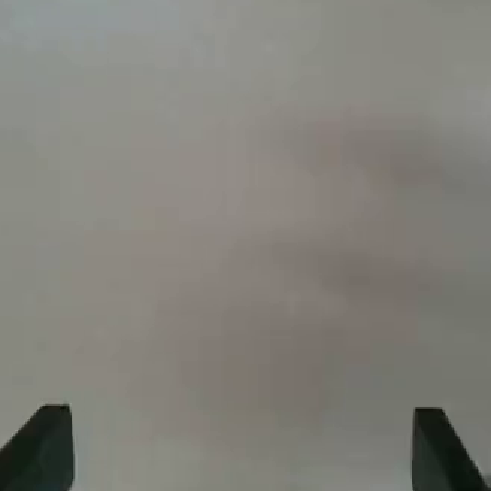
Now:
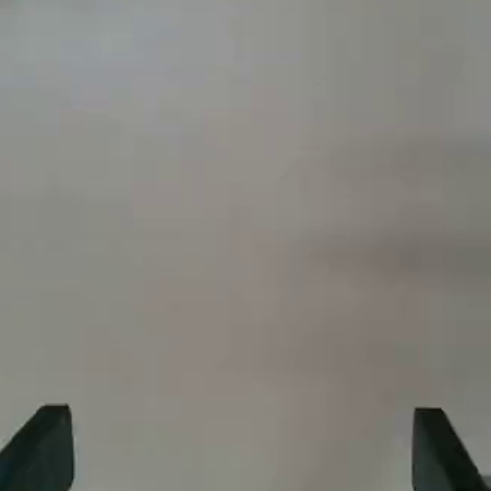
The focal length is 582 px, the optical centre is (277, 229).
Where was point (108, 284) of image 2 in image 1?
[9, 297]
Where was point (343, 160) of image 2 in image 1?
[301, 207]
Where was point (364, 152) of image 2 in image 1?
[326, 203]
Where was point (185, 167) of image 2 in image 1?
[120, 183]
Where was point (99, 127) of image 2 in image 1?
[25, 118]
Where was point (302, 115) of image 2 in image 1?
[263, 149]
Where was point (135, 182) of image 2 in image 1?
[58, 189]
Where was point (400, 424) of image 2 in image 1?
out of view
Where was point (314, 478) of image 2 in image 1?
out of view
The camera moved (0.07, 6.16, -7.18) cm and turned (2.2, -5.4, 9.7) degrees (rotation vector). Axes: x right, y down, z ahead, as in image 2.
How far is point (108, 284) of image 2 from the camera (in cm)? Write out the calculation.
Match in image 1: (9, 297)
Lens distortion: small
Corrected for the turn = (9, 297) rotated by (-2.2, 5.4, -9.7) degrees = (88, 355)
Parallax in y = 355 - 284 = 71 px
Pixels from centre = 355 - 229 = 126 px
Depth = (focal length × move down - pixels from centre × move ahead) / parallax = (582 × 6.16 - 126 × (-7.18)) / 71 = (3585.12 - (-904.68)) / 71 = 4489.8 / 71 = 63.2 cm
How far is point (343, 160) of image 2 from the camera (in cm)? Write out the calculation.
Match in image 1: (301, 207)
Lens distortion: small
Corrected for the turn = (301, 207) rotated by (-2.2, 5.4, -9.7) degrees = (354, 221)
Parallax in y = 221 - 160 = 61 px
Pixels from centre = 221 - 229 = -8 px
Depth = (focal length × move down - pixels from centre × move ahead) / parallax = (582 × 6.16 - (-8) × (-7.18)) / 61 = (3585.12 - 57.44) / 61 = 3527.68 / 61 = 57.8 cm
